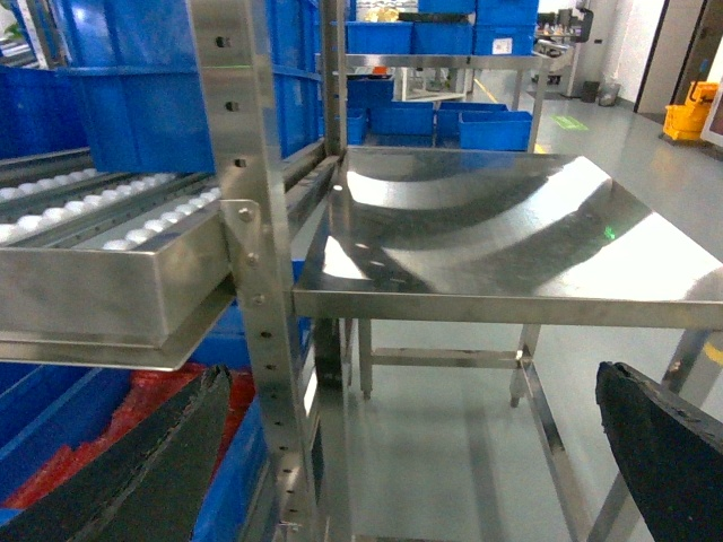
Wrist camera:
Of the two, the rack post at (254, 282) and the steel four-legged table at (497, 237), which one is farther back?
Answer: steel four-legged table
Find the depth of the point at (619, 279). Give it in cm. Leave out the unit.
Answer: 55.0
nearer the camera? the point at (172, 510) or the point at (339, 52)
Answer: point at (172, 510)
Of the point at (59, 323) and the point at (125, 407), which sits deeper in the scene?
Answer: point at (125, 407)
